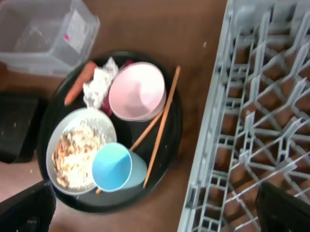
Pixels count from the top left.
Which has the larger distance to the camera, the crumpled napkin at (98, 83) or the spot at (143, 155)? the crumpled napkin at (98, 83)
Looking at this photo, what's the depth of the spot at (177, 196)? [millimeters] 370 millimeters
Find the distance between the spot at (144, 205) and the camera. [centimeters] 38.7 centimeters
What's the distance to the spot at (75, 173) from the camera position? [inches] 17.5 inches
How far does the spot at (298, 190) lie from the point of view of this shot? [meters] 0.301 meters
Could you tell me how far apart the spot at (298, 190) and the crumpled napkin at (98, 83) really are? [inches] 17.0 inches
